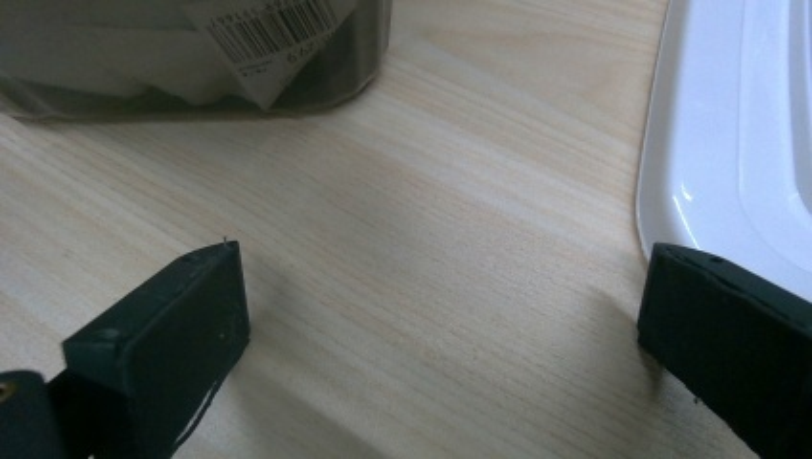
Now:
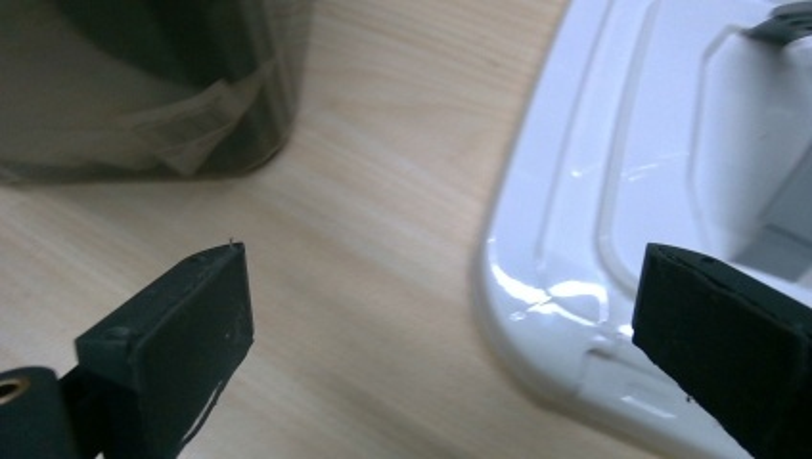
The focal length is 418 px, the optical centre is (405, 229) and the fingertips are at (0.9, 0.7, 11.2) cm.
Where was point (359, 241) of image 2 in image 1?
[483, 190]
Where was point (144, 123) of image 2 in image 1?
[225, 16]
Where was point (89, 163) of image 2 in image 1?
[142, 89]
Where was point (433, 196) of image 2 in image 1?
[569, 136]
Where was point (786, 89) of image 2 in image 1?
out of view
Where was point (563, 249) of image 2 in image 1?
[766, 199]
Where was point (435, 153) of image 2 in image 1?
[563, 88]
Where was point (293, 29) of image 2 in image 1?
out of view
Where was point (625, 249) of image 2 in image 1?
out of view
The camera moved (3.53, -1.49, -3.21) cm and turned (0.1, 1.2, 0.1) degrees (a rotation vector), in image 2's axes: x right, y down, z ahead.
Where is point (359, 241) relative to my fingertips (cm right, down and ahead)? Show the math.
In image 1: (483, 190)
Lens distortion: small
With the camera's turn undone = (483, 190) rotated by (-0.1, -1.2, -0.1) degrees = (474, 191)
Parallax in x = 474 - 359 = 115 px
Pixels from centre = 474 - 405 = 69 px
Depth = (focal length × move right - pixels from centre × move ahead) / parallax = (418 × 3.53 - 69 × (-3.21)) / 115 = (1475.54 - (-221.49)) / 115 = 1697.03 / 115 = 14.8 cm
Right of the camera = (x - centre x) × depth / focal length = (359 - 405) × 14.8 / 418 = -1.6 cm
Down from the camera = (y - centre y) × depth / focal length = (241 - 229) × 14.8 / 418 = 0.4 cm
Offset = (right, down, depth) - fingertips = (-1.6, 0.4, 14.8) - (0.9, 0.7, 11.2) = (-2.5, -0.3, 3.6) cm
Would closing now pinch that exact spot? no
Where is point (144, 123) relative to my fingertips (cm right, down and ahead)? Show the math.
In image 1: (225, 16)
Lens distortion: small
With the camera's turn undone = (225, 16) rotated by (-0.1, -1.2, -0.1) degrees = (214, 15)
Parallax in y = 15 - 123 = -108 px
Pixels from centre = 15 - 229 = -214 px
Depth = (focal length × move down - pixels from centre × move ahead) / parallax = (418 × (-1.49) - (-214) × (-3.21)) / (-108) = (-622.82 - 686.94) / (-108) = -1309.76 / (-108) = 12.1 cm
Right of the camera = (x - centre x) × depth / focal length = (144 - 405) × 12.1 / 418 = -7.6 cm
Down from the camera = (y - centre y) × depth / focal length = (123 - 229) × 12.1 / 418 = -3.1 cm
Offset = (right, down, depth) - fingertips = (-7.6, -3.1, 12.1) - (0.9, 0.7, 11.2) = (-8.5, -3.8, 0.9) cm
Would closing now pinch that exact spot? no
